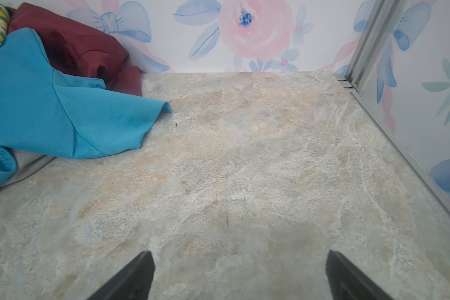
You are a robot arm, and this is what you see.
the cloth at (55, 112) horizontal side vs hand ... Left
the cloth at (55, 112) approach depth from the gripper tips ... 6.2 in
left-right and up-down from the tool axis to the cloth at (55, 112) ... Left by 8.5 in, up by 1.3 in
